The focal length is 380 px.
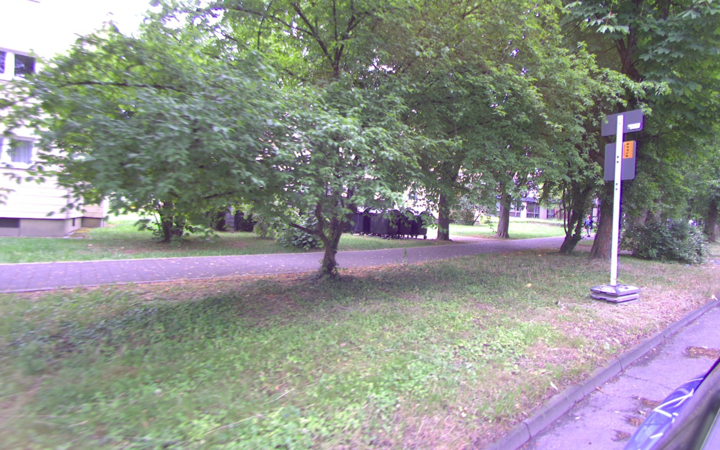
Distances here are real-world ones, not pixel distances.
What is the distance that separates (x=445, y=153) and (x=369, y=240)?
1003 cm

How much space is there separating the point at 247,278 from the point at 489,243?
13.2 m

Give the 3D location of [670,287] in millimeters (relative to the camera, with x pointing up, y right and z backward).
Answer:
(-1153, 5908, -7330)

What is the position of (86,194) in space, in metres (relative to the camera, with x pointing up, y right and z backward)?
(0.29, -2.65, -3.71)

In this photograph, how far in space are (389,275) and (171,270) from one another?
4.16 m

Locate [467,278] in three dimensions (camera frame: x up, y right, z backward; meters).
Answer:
(-1.02, 2.13, -7.58)

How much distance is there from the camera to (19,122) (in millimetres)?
3224

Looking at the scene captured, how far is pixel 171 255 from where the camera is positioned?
9.12 m

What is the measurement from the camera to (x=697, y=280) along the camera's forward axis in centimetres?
845

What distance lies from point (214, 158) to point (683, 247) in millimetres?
15498

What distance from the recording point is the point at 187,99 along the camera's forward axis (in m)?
2.93

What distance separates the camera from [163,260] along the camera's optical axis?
26.9 feet

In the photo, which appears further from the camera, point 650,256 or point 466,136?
point 650,256

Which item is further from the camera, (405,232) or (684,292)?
(405,232)

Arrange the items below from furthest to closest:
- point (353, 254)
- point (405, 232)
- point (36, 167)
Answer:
point (405, 232) → point (353, 254) → point (36, 167)

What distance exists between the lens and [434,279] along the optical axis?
754 centimetres

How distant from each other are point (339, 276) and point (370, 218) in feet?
39.6

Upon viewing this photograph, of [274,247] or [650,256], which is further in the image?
[650,256]

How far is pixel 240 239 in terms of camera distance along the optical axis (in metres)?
14.1

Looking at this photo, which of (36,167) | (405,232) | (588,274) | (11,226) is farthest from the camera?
(405,232)

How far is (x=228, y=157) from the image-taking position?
3.18 meters

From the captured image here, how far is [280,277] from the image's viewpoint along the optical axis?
23.4 ft

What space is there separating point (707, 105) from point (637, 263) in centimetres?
430
